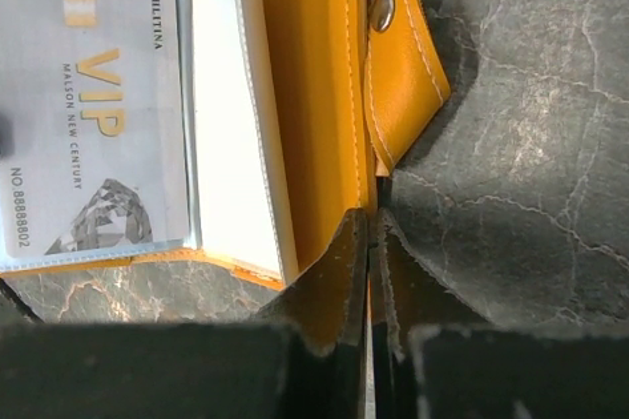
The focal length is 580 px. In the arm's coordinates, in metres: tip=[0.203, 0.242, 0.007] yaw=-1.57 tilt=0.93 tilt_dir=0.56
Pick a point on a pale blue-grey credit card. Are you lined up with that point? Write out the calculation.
Pale blue-grey credit card: pixel (75, 115)
Going straight down, the gripper lands at: (381, 215)
Gap right in the picture ≈ -0.083 m
Gap up in the picture ≈ 0.025 m
Picture right, in the arm's axes = (cos(yaw), sin(yaw)) = (cos(-1.57), sin(-1.57)) = (0.001, -1.000)
Picture up, in the arm's axes = (-sin(yaw), cos(yaw)) = (1.000, 0.001)
Move = gap right × picture right + gap up × picture up = -0.083 × (0.001, -1.000) + 0.025 × (1.000, 0.001) = (0.025, 0.083) m
New position = tip + move = (0.203, 0.242) + (0.025, 0.083) = (0.228, 0.325) m
Length of the move = √(0.025² + 0.083²) = 0.087 m
Lined up (within 0.02 m)? 0.087 ≥ 0.02, so no
